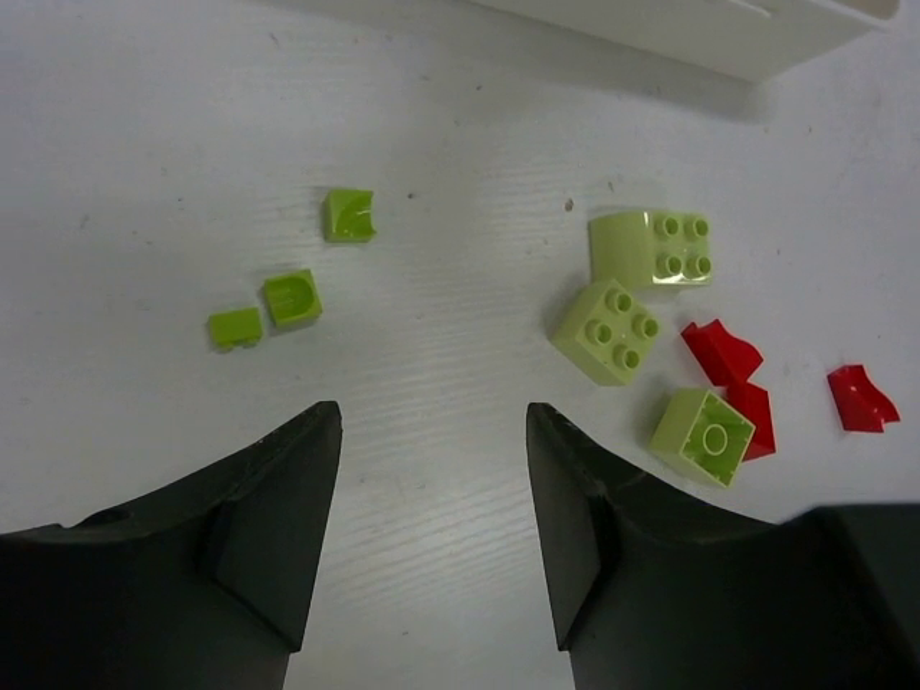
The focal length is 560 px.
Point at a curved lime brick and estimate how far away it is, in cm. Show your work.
Position in the image: (292, 295)
Edges: (268, 305), (316, 291)
Apparent size = √((316 - 268)² + (305 - 291)²) = 50 px
True size ≈ 1.7 cm
Distance from the camera = focal length × true size / apparent size = 560 × 1.7 / 50 = 19.0 cm
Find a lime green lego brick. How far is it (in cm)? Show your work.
Position in the image: (640, 247)
Edges: (591, 253), (707, 245)
Apparent size = √((707 - 591)² + (253 - 245)²) = 116 px
True size ≈ 5.0 cm
Distance from the camera = focal length × true size / apparent size = 560 × 5.0 / 116 = 24.1 cm
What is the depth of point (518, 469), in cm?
22.7
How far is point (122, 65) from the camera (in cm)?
18.4
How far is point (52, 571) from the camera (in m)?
0.045
